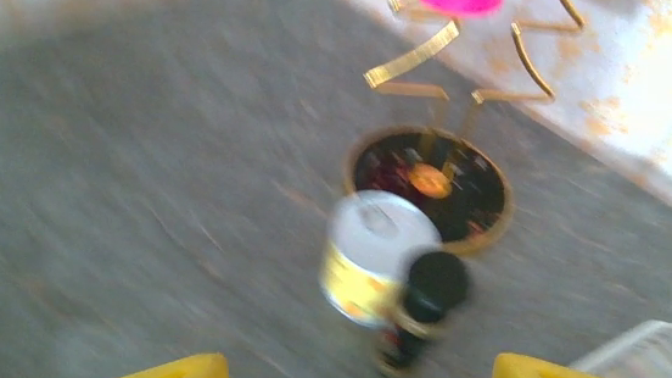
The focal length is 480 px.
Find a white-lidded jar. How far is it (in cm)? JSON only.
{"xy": [375, 251], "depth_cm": 32.6}
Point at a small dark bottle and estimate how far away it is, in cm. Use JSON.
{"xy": [423, 306], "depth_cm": 26.2}
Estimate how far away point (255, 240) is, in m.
0.39
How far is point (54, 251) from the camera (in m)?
0.36
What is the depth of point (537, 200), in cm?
47.6
